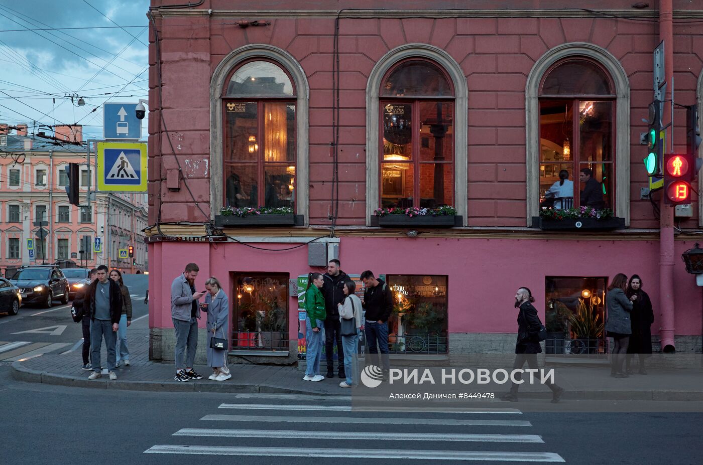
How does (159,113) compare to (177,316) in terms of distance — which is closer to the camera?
(177,316)

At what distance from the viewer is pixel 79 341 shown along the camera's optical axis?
17.5 meters

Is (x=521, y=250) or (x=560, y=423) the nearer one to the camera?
(x=560, y=423)

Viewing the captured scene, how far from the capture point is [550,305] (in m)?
13.7

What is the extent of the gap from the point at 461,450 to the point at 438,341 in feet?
21.7

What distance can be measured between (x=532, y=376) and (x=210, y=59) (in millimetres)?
8856

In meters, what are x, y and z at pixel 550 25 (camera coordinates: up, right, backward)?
(4.28, 4.11, -13.61)

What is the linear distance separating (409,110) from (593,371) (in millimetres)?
6418

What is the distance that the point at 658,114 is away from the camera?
12648mm

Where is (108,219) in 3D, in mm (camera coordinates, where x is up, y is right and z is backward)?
(1442, -26866, -72812)

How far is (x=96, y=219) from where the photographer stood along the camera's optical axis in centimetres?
7319

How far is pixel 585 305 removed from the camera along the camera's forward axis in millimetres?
13641

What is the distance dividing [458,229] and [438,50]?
3.72m

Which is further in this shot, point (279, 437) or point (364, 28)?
point (364, 28)

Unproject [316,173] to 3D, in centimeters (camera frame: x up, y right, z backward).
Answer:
(121, -72, -1361)

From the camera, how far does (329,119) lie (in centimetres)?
1362

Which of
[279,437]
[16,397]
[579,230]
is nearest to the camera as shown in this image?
[279,437]

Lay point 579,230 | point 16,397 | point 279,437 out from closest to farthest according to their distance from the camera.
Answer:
point 279,437, point 16,397, point 579,230

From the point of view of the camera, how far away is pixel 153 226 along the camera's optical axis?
13.8 meters

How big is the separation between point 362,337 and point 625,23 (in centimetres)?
839

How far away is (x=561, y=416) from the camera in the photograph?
903 cm

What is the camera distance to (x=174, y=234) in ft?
44.5

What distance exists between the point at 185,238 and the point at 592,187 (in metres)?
8.48
